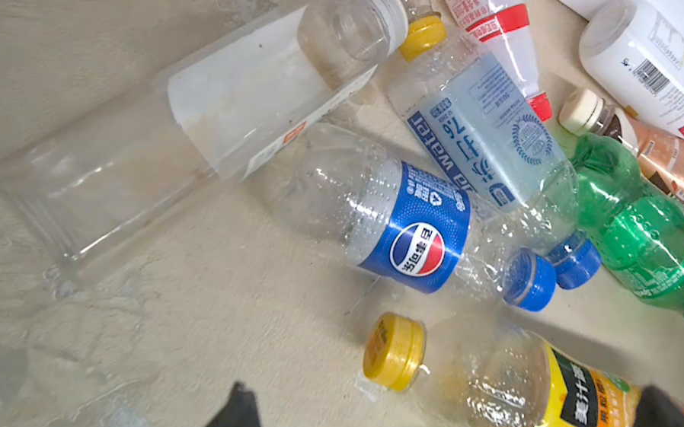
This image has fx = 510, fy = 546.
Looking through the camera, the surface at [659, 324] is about 349 mm away.
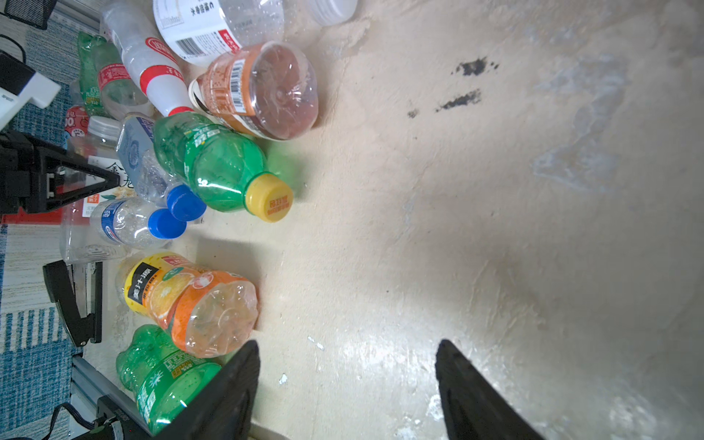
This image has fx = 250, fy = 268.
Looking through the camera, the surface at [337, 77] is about 192 mm away.
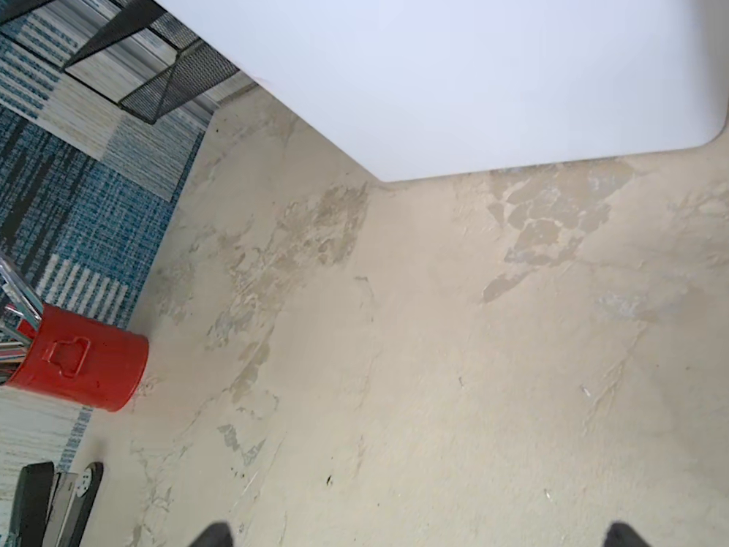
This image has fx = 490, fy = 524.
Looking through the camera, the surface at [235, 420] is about 453 mm away.
